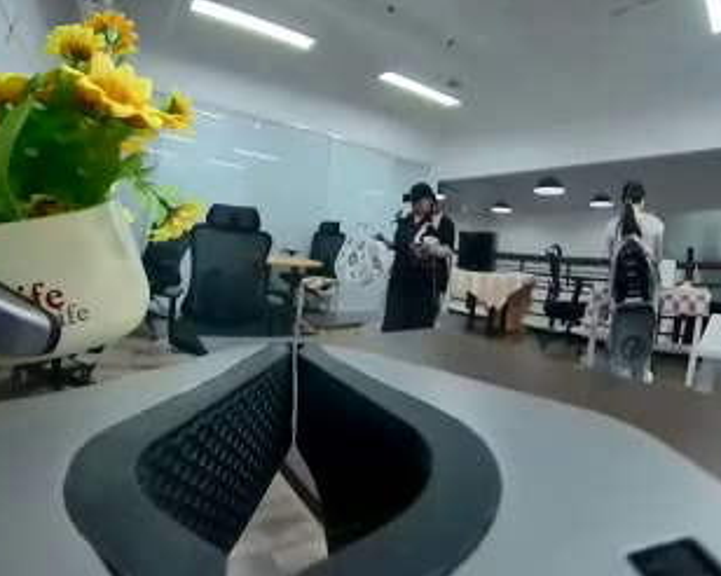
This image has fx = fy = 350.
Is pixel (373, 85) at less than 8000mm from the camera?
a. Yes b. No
a
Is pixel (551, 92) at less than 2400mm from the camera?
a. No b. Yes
a
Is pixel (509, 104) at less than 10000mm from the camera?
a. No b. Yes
b
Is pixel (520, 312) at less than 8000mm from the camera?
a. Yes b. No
a
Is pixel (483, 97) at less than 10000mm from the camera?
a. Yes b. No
a
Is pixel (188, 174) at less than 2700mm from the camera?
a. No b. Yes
a
